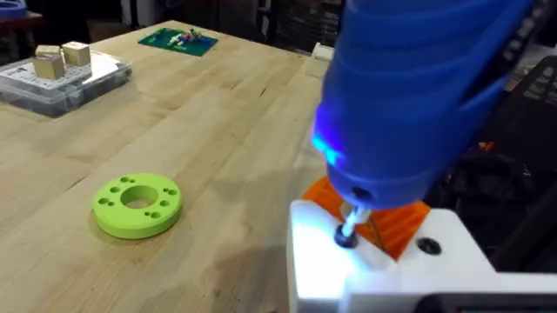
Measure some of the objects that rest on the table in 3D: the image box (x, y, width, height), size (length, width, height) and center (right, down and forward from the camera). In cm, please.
lime green plastic disc: [93, 173, 89, 66]; [8.6, 8.0, 2.1]; [-15.1, 5.6, 34.4] cm

